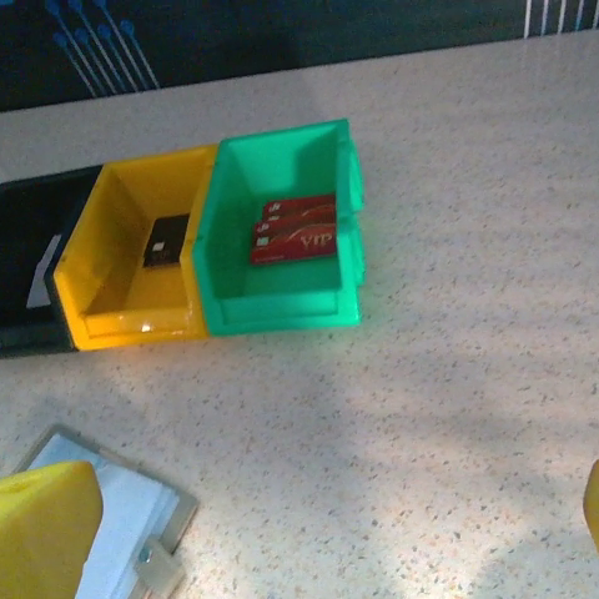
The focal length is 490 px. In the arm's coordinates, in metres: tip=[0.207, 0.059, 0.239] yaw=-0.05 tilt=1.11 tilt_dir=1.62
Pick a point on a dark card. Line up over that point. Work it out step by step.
Dark card: pixel (166, 241)
Where the gripper would land: below the image
Offset right in the image ≈ -0.220 m
Offset up in the image ≈ 0.315 m
Image right, in the arm's axes = (cos(yaw), sin(yaw)) = (cos(-0.05), sin(-0.05)) = (0.999, -0.050)
Image up, in the arm's axes = (-sin(yaw), cos(yaw)) = (0.050, 0.999)
Move = offset right × image right + offset up × image up = -0.220 × (0.999, -0.050) + 0.315 × (0.050, 0.999) = (-0.204, 0.326) m
Target = tip + move = (0.207, 0.059) + (-0.204, 0.326) = (0.003, 0.385) m
Length of the move = √((-0.204)² + 0.326²) = 0.385 m
Lined up to begin with (within 0.02 m)? 0.385 ≥ 0.02, so no
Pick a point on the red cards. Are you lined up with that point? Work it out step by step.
Red cards: pixel (298, 233)
Where the gripper would land: below the image
Offset right in the image ≈ -0.081 m
Offset up in the image ≈ 0.293 m
Image right, in the arm's axes = (cos(yaw), sin(yaw)) = (cos(-0.05), sin(-0.05)) = (0.999, -0.050)
Image up, in the arm's axes = (-sin(yaw), cos(yaw)) = (0.050, 0.999)
Move = offset right × image right + offset up × image up = -0.081 × (0.999, -0.050) + 0.293 × (0.050, 0.999) = (-0.066, 0.297) m
Target = tip + move = (0.207, 0.059) + (-0.066, 0.297) = (0.141, 0.356) m
Length of the move = √((-0.066)² + 0.297²) = 0.304 m
Lined up (within 0.02 m)? 0.304 ≥ 0.02, so no
